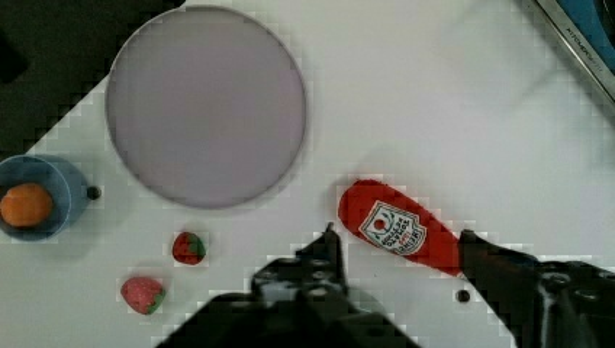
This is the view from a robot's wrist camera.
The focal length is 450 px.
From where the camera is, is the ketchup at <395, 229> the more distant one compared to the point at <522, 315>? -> Yes.
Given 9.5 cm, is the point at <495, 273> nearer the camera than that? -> No.
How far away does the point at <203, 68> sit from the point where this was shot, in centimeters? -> Around 55.3 cm.
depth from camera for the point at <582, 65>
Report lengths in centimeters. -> Around 57.0 cm.
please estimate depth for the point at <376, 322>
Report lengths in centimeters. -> Around 8.9 cm.
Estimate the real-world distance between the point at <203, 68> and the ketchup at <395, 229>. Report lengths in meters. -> Around 0.311 m.
